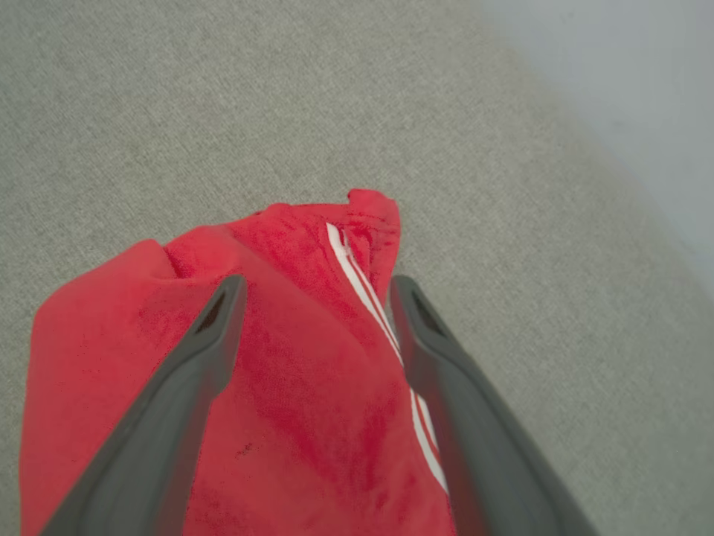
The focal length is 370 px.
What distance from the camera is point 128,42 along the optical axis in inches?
7.33

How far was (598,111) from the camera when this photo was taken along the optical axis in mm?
440

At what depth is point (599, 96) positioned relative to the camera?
0.43 metres

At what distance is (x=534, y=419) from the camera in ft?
0.73

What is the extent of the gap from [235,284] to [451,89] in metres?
0.22

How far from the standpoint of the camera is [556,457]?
0.22 m

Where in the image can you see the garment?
(92, 350)

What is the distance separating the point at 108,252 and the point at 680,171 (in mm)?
550

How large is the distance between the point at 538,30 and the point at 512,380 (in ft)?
1.33

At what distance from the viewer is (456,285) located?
0.721 ft

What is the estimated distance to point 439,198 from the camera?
0.746 feet

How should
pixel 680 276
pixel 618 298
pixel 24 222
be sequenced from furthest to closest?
pixel 680 276 → pixel 618 298 → pixel 24 222

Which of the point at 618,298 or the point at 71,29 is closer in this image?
the point at 71,29

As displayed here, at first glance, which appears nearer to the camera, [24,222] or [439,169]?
[24,222]

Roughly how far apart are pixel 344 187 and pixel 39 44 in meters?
0.19

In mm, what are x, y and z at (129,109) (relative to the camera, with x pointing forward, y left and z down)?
(181, 123, -87)

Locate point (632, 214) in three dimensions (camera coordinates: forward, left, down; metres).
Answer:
(0.288, -0.205, -0.040)

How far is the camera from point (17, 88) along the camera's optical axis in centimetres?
16.6
